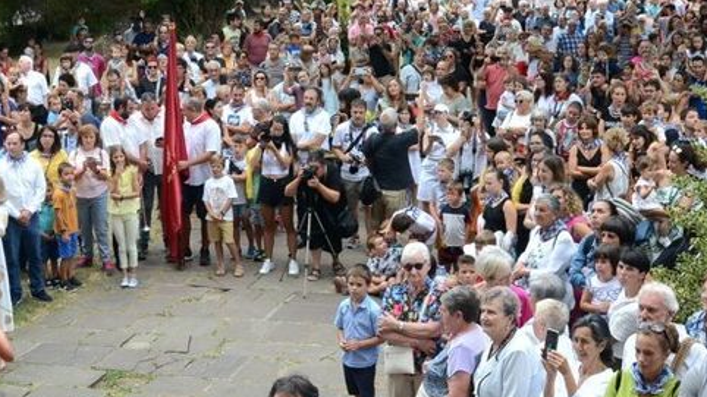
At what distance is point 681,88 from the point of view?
1354 centimetres

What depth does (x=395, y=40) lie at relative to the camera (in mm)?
19106

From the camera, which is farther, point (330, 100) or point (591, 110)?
point (330, 100)

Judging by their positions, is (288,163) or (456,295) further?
(288,163)

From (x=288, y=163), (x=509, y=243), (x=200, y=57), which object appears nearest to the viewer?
(x=509, y=243)

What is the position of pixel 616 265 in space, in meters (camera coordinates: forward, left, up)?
(8.48, -1.51, -0.38)

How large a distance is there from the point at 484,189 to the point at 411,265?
2326mm

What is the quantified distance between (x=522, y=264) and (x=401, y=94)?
500 centimetres

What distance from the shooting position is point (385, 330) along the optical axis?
8.50 m

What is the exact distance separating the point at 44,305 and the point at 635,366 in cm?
711

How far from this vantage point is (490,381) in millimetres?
7137

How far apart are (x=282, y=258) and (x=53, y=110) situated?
334cm

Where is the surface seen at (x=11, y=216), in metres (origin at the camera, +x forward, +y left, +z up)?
(12.19, 2.90, -0.15)

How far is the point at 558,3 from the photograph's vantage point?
23.5 meters

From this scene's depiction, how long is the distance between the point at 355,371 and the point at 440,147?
4021 millimetres

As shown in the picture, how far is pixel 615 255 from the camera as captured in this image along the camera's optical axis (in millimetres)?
8487

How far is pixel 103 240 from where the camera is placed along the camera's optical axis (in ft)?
44.0

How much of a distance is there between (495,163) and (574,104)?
2.00 m

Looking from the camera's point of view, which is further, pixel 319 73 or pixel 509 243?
pixel 319 73

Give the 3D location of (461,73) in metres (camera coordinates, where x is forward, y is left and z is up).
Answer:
(16.04, -1.19, 1.38)

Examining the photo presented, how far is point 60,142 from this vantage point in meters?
13.2

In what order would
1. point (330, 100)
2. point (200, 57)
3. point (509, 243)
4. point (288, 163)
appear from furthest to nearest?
point (200, 57) → point (330, 100) → point (288, 163) → point (509, 243)

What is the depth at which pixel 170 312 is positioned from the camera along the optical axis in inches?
478
